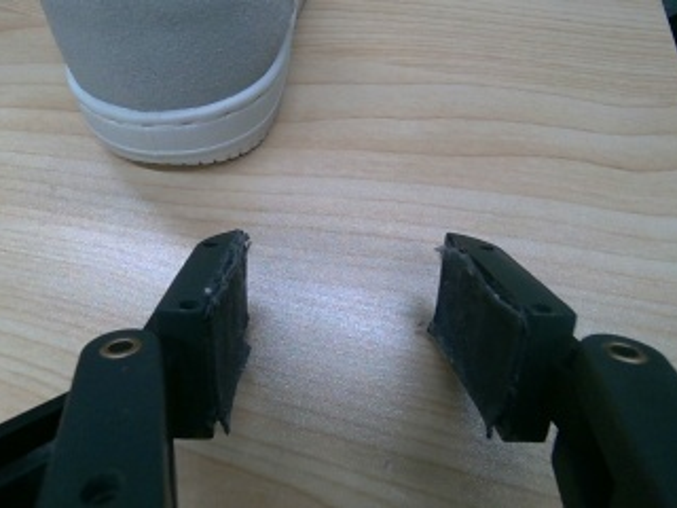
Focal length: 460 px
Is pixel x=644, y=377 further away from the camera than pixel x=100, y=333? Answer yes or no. no
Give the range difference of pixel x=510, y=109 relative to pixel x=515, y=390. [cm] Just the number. 8.0
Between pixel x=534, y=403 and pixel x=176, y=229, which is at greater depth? pixel x=176, y=229
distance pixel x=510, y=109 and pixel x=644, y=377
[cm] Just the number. 11.0
